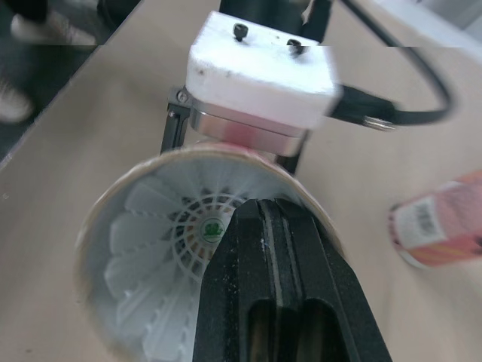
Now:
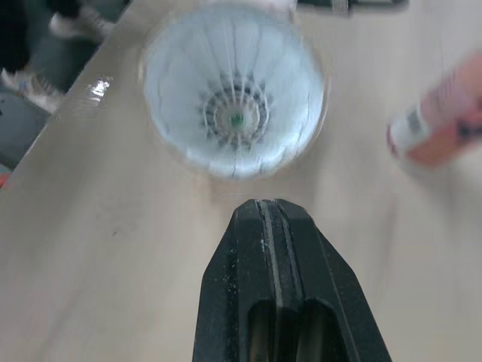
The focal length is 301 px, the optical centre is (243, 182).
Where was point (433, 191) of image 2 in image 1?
[436, 289]
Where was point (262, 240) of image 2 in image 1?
on the gripper
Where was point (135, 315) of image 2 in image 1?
out of view
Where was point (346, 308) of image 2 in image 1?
on the gripper
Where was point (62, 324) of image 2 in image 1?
out of view
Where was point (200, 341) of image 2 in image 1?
on the gripper
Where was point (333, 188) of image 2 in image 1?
hidden
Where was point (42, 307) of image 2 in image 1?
out of view
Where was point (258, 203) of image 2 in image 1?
on the gripper
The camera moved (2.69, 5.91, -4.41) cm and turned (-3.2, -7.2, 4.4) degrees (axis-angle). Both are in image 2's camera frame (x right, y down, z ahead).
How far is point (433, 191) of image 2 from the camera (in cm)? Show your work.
Same point in image 1: (436, 289)
Lens distortion: small
Without the rotation = (436, 289) rotated by (3.2, 7.2, -4.4) degrees = (498, 262)
Disparity in y = 262 - 191 = 71 px
Pixels from centre = 262 - 182 = 80 px
Depth = (focal length · move down - pixels from centre · move ahead) / disparity = (301 · 5.91 - 80 · (-4.41)) / 71 = (1778.91 - (-352.8)) / 71 = 2131.71 / 71 = 30.0 cm
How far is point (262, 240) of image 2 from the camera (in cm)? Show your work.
Same point in image 1: it moves with the camera, so can't triangulate
Depth ≈ 6.9 cm
